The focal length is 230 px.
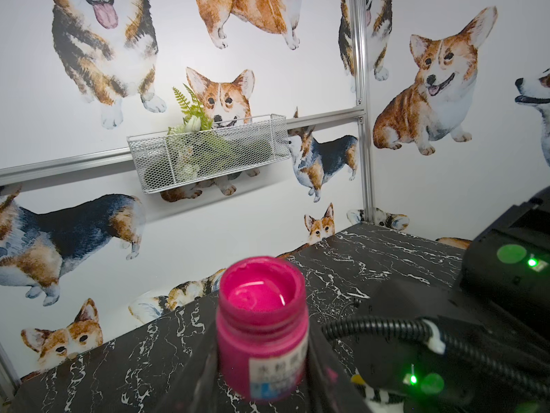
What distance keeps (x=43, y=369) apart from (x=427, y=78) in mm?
1260

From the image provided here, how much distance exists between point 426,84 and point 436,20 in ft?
0.519

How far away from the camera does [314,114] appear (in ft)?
2.737

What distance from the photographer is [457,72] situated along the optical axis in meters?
0.666

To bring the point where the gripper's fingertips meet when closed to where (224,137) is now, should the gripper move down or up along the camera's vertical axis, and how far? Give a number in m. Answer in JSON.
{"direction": "up", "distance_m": 0.205}

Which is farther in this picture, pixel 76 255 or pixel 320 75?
pixel 320 75

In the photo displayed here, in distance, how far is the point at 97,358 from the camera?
51.2 cm

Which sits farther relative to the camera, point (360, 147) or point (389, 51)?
point (360, 147)

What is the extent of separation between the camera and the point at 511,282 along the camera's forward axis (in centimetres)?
16.4

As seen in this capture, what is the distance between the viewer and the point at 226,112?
67.7 centimetres

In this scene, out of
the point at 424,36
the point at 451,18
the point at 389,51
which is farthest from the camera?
the point at 389,51

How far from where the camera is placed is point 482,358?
0.460ft

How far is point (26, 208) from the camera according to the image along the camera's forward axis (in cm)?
47.4

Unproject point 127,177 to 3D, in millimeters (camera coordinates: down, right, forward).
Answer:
(-69, -377, 571)

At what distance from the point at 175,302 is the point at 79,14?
0.703 m

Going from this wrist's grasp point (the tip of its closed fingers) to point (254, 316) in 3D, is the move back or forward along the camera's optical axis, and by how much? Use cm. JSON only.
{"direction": "back", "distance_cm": 2.7}

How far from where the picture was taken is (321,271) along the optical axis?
69.8 centimetres

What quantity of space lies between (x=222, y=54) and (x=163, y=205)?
437mm

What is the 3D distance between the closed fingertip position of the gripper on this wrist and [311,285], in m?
0.576

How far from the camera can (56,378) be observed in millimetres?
478

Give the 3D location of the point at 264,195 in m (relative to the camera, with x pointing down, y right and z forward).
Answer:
(-0.036, -0.038, 0.778)

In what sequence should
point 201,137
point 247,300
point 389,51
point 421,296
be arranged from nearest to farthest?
point 247,300
point 421,296
point 201,137
point 389,51

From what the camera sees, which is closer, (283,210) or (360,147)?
(283,210)

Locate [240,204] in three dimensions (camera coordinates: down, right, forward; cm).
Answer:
(-0.8, -11.5, 73.8)

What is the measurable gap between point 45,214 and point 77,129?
0.633ft

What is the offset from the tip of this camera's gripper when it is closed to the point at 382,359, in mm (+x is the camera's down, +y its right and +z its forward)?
(48, 77, 66)

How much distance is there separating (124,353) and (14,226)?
0.348 meters
